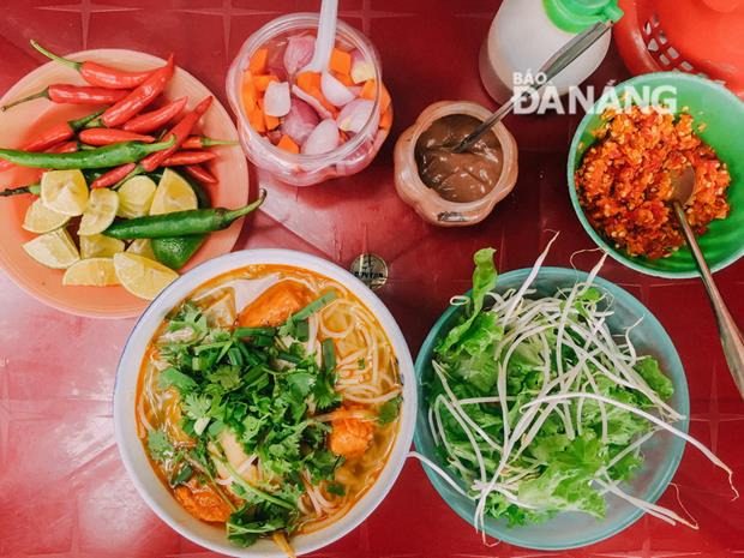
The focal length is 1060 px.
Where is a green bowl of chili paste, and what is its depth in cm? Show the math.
Position in the image: (713, 132)
Endpoints: (675, 72), (684, 276)
Size in the image = √((684 − 675)² + (276 − 72)²) = 204 px
True size ≈ 13.2 cm
Distance = focal length × true size ÷ size in the image = 1060 × 13.2 ÷ 204 = 68.6 cm
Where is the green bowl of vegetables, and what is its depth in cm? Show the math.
Position in the image: (534, 391)
Endpoints: (486, 250), (597, 540)
Size in the image = √((597 − 486)² + (540 − 250)²) = 311 px
True size ≈ 19.4 cm
Distance = focal length × true size ÷ size in the image = 1060 × 19.4 ÷ 311 = 66.1 cm
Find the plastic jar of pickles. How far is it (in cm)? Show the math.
Position in the image: (309, 102)
Endpoints: (253, 34), (363, 168)
Size in the image = √((363 − 253)² + (168 − 34)²) = 173 px
True size ≈ 11.1 cm
Distance = focal length × true size ÷ size in the image = 1060 × 11.1 ÷ 173 = 68.0 cm
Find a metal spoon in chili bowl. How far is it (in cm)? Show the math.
Position in the image: (711, 288)
Endpoints: (675, 175), (742, 396)
Size in the image = √((742 − 675)² + (396 − 175)²) = 231 px
True size ≈ 13.9 cm
Distance = focal length × true size ÷ size in the image = 1060 × 13.9 ÷ 231 = 63.8 cm
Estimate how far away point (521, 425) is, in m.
0.634
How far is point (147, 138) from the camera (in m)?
0.705
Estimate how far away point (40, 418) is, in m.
0.722
